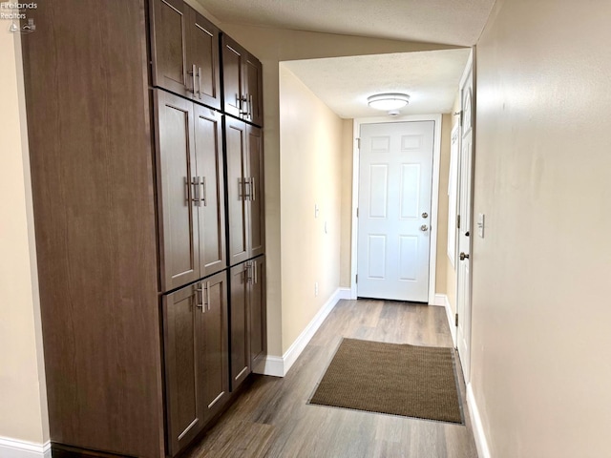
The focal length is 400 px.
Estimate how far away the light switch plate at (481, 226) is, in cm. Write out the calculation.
Opposite edges: (481, 213), (481, 238)
Real span: about 13.4 cm
Span in pixels = 238 - 213 = 25 px
Depth = focal length * real span / span in pixels = 400 * 13.4 / 25 = 214.4 cm
